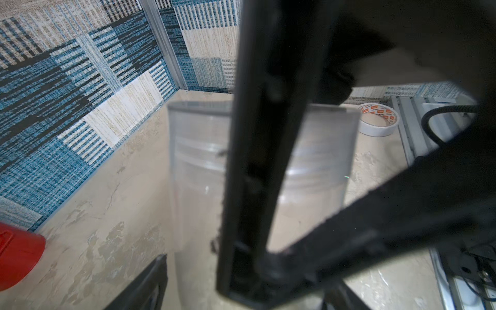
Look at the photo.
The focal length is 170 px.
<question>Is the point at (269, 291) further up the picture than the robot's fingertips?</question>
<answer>No</answer>
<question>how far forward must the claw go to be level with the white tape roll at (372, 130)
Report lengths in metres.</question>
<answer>0.290 metres</answer>
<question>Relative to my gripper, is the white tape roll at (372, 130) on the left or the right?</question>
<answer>Right</answer>
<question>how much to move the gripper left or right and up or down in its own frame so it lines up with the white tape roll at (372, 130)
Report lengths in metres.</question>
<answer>0.288 metres to the right / 0.046 metres down</answer>
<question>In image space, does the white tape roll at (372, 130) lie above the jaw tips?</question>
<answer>Yes</answer>
